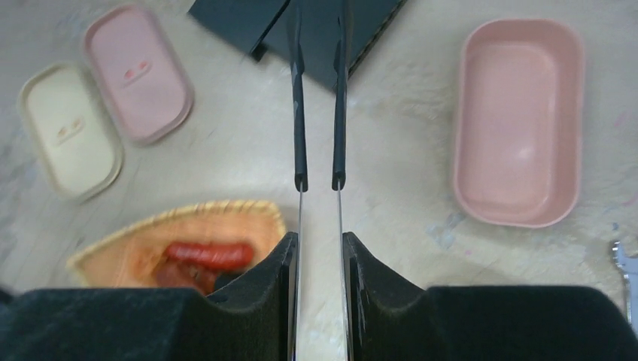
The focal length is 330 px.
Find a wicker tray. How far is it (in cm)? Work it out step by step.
Location: (116, 263)
Endpoints: (68, 267), (284, 223)
Span in the image = sqrt((284 - 68)^2 + (267 - 223)^2) = 220 px
Real span: about 22.4 cm
Depth = focal length * real span / span in the image = 330 * 22.4 / 220 = 33.6 cm
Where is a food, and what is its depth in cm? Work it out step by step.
Location: (220, 257)
Endpoints: (164, 255), (252, 257)
Span in the image = sqrt((252 - 164)^2 + (257 - 255)^2) = 88 px
Real span: about 9.4 cm
Depth = focal length * real span / span in the image = 330 * 9.4 / 88 = 35.2 cm
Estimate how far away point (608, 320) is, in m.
0.03
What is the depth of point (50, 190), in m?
0.42
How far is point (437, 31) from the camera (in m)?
0.35
